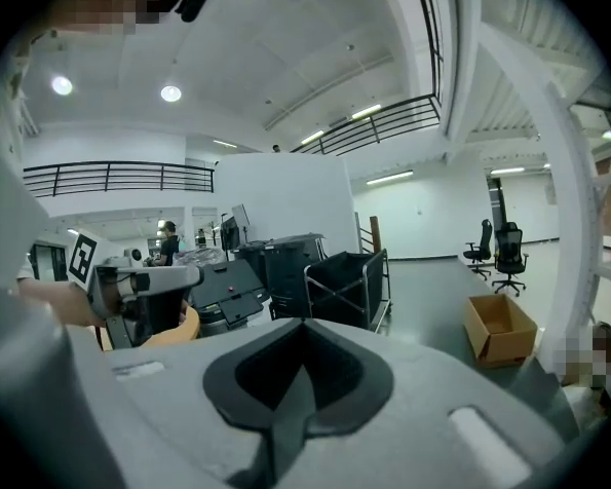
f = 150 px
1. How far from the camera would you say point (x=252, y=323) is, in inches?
From where the picture was taken, point (x=252, y=323) is about 36.8 inches away.
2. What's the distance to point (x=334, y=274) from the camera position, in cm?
The distance between the lens and point (x=334, y=274) is 112.8 centimeters.
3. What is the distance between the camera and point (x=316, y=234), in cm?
The distance from the camera to point (x=316, y=234) is 167.5 centimeters.
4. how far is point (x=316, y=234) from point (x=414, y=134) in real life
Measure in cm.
The segment joining point (x=414, y=134) and point (x=316, y=234) has a length of 293.1 centimeters.
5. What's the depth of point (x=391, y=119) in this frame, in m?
From the lens, point (x=391, y=119) is about 2.625 meters away.
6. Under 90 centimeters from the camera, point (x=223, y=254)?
no
